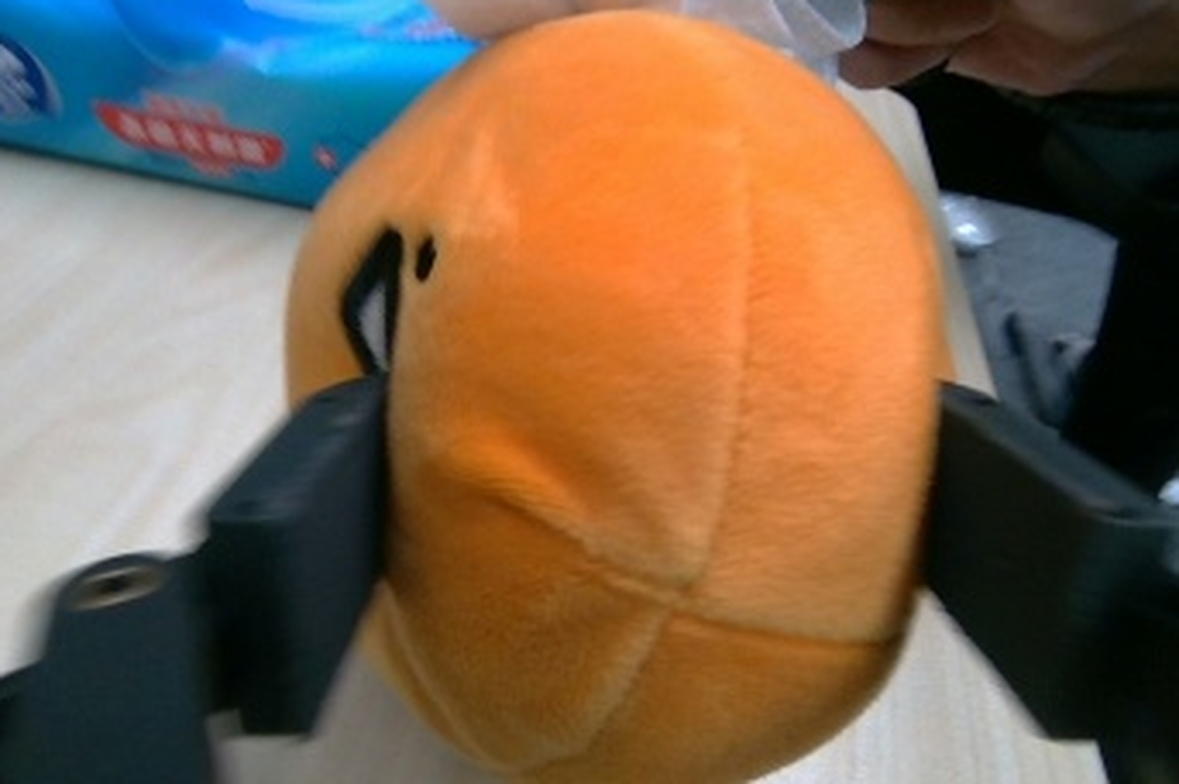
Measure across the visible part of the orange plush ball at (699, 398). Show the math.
True size: about 5.8 cm
Edges: (393, 398), (933, 398)
Size in the image = 933 - 393 = 540 px
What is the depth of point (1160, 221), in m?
0.278
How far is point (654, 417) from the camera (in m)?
0.070
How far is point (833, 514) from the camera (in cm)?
7.4
